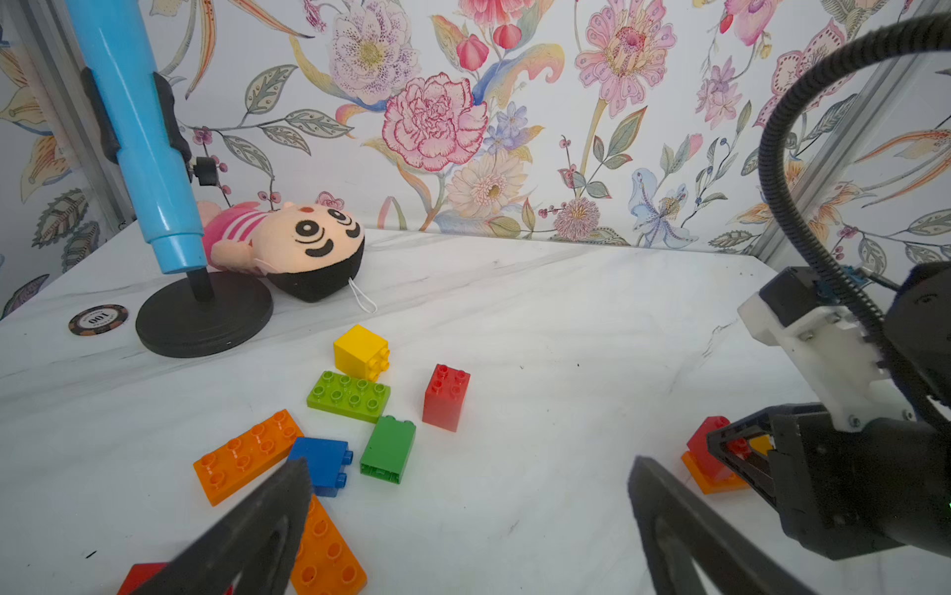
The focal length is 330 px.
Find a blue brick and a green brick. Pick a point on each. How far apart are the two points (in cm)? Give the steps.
Blue brick: pixel (325, 455), depth ~ 24.1 cm
Green brick: pixel (384, 457), depth ~ 24.7 cm
Gap in the image plane ~ 4.1 cm
Depth gap = 24.7 - 24.1 = 0.6 cm
Total distance = sqrt(gap in the image plane**2 + depth gap**2) = sqrt(4.1**2 + 0.6**2) = 4.1 cm
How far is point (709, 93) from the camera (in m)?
0.56
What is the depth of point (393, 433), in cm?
26.3
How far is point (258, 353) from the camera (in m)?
0.32
